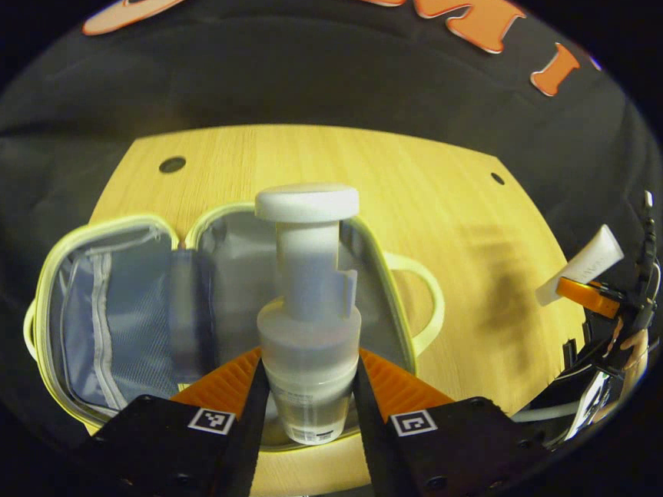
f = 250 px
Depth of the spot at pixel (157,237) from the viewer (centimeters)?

About 28.3 centimeters

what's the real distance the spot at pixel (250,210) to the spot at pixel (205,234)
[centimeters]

About 7.4 centimeters

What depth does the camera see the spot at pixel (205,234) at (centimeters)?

About 30.8 centimeters

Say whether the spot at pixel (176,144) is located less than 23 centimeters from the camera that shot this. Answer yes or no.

No

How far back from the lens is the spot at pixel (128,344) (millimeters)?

About 199 millimeters

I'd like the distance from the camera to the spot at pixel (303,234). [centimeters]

About 8.4 centimeters

